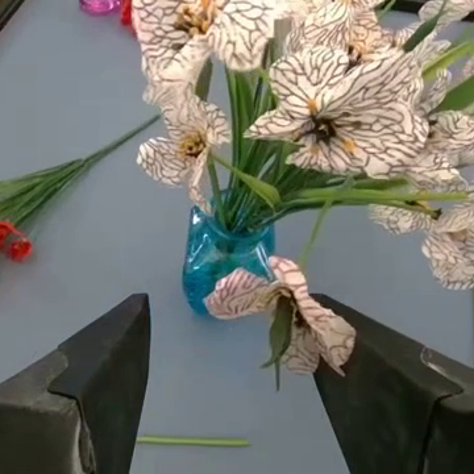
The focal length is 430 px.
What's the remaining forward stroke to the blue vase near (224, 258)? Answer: Around 0.186 m.
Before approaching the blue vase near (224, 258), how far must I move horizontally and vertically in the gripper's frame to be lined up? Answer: Right 0.015 m; down 0.061 m.
